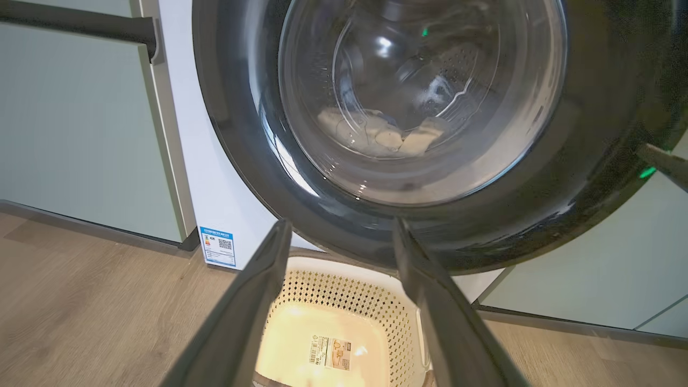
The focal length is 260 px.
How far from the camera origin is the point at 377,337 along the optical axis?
53.7 centimetres

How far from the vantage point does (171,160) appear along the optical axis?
42.8 cm

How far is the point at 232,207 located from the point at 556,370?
0.778m

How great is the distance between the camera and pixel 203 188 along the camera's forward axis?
1.468ft

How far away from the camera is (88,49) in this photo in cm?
32.0

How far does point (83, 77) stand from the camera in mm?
343

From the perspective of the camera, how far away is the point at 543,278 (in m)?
0.496

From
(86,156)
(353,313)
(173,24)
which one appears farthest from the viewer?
(353,313)

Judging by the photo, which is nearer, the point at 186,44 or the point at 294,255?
the point at 186,44

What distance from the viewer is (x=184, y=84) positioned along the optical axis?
1.142ft

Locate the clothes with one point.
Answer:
(377, 137)

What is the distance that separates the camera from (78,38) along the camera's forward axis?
0.312 metres

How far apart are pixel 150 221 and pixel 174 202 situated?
91mm

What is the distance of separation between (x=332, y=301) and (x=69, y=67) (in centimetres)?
58.5

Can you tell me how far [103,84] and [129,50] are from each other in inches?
2.92

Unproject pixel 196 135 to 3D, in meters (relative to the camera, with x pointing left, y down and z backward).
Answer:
(0.218, -0.077, -0.387)

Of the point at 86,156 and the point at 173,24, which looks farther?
the point at 86,156

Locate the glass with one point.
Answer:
[419,97]

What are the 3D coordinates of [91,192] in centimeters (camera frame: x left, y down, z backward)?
(48.0, 1.0, -48.2)
